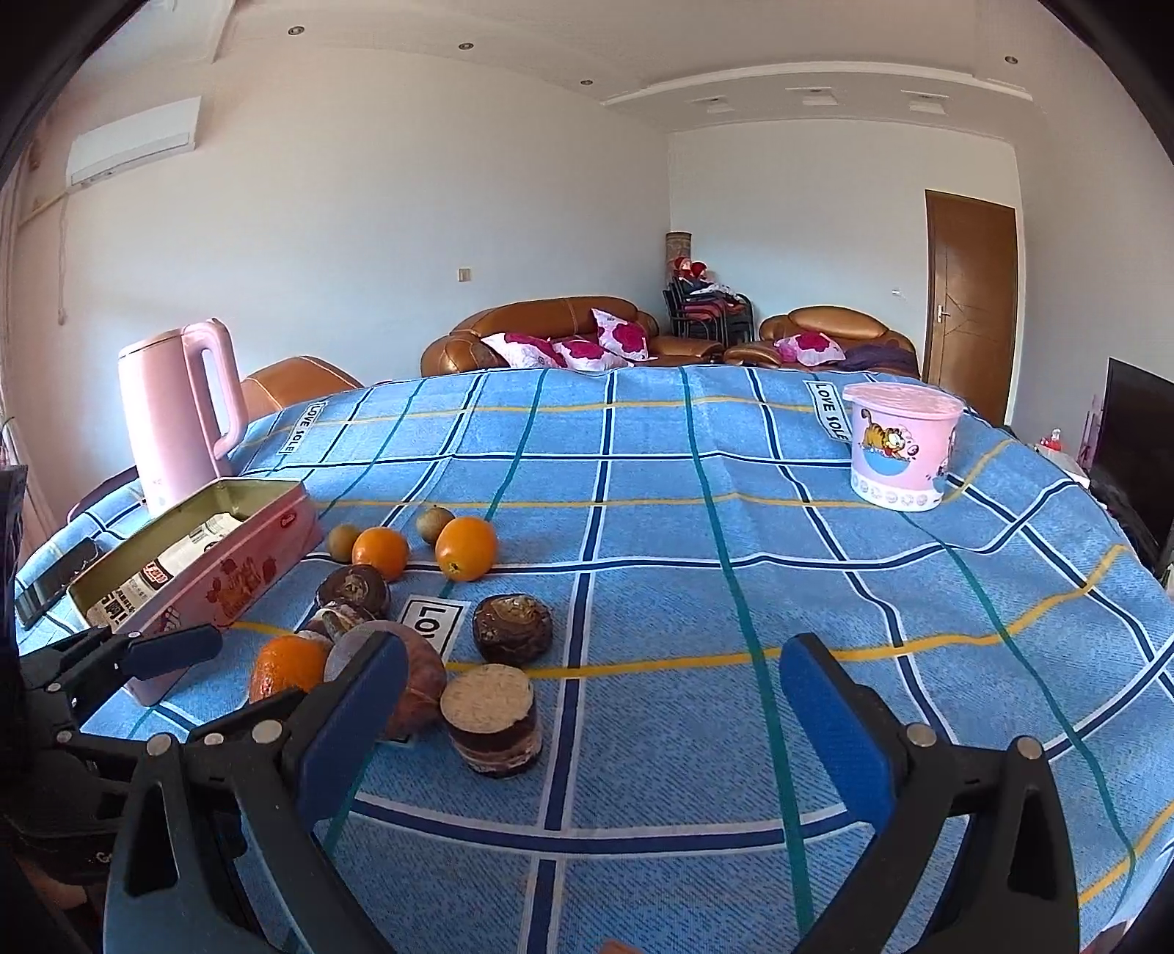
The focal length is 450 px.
Would nudging the camera rightward bring the pink cup closer to the middle of the view?
Answer:
yes
Which way should I push the pink cup to get it farther from the orange located at [467, 544]: right or left, from the camera's view?
Answer:
right
Which edge of the photo, right or left, is the pink tin located at [279, 531] farther from?
Answer:
right
Would the pink tin located at [279, 531] be on the left or right hand side of a person looking over the camera's shoulder?
Answer:
left
